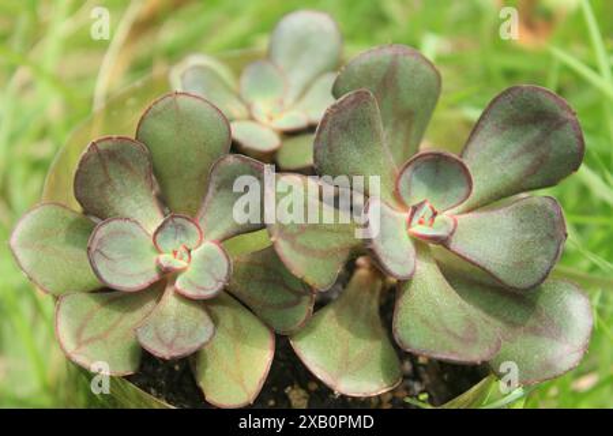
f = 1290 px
**How wide do my fingers need to spread to hold the thick fleshy leaf located at 533,326? Measure in inches. Return JSON.**
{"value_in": 1.4}

**For my lab report, what is the width of the green and purple leaf located at 350,341? Measure in inches. Return JSON.**
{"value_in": 1.6}

**How far away does the green and purple leaf located at 350,341 sit from the point where this was shot? Measure in inches. Return JSON.**
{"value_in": 16.9}

